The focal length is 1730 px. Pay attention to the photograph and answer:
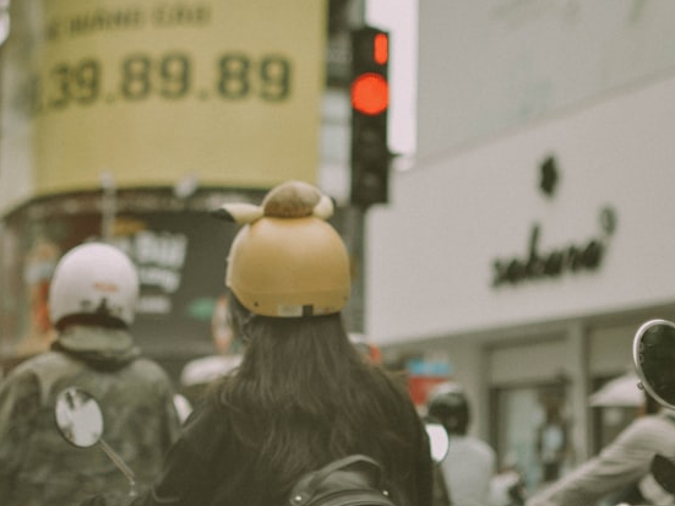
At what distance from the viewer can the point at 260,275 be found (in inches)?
138

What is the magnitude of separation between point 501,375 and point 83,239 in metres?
10.4

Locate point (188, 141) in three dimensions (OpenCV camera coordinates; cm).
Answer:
(-262, -196, 3032)

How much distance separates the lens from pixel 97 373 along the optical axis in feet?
16.9

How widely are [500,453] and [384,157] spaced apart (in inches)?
577

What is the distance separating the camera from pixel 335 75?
3366 centimetres

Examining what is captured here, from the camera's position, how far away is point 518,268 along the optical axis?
21351 mm

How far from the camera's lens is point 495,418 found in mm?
24594

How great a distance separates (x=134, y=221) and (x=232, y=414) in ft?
90.6

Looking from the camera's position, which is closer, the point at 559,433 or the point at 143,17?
the point at 559,433

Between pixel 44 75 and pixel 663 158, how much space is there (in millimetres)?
16259

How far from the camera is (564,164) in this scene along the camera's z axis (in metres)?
20.3

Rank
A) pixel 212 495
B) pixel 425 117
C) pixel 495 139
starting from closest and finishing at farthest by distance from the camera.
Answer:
pixel 212 495
pixel 495 139
pixel 425 117

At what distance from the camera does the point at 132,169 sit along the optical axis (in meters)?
30.6

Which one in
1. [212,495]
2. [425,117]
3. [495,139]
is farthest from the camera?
[425,117]

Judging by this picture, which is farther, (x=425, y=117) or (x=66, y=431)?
(x=425, y=117)

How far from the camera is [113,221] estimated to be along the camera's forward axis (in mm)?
31010

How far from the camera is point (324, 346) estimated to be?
349cm

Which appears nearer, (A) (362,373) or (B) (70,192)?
(A) (362,373)

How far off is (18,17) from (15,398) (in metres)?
29.1

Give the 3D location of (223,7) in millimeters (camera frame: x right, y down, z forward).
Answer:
(-1994, -4287, 30344)

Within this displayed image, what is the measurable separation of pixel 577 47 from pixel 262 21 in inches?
342

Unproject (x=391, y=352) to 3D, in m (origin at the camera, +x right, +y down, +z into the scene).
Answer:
(0.84, 1.55, 27.07)
